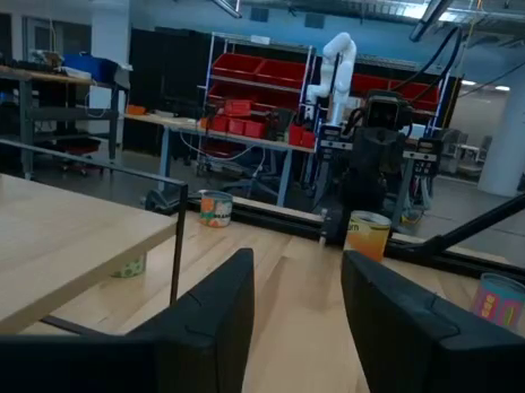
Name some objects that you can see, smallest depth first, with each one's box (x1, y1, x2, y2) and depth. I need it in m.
- pink and teal can: [199, 190, 233, 228]; 0.723 m
- red plastic bin: [289, 123, 305, 146]; 3.184 m
- red plastic bin: [243, 121, 266, 139]; 3.361 m
- red plastic bin: [227, 119, 244, 136]; 3.406 m
- red plastic bin: [209, 116, 229, 132]; 3.458 m
- red plastic bin: [224, 99, 252, 117]; 3.480 m
- red plastic bin: [256, 59, 305, 89]; 3.593 m
- red plastic bin: [212, 53, 264, 81]; 3.667 m
- red plastic bin: [255, 89, 300, 111]; 3.671 m
- blue plastic bin: [63, 53, 119, 85]; 3.684 m
- red plastic bin: [208, 82, 257, 105]; 3.744 m
- red plastic bin: [201, 140, 240, 158]; 3.928 m

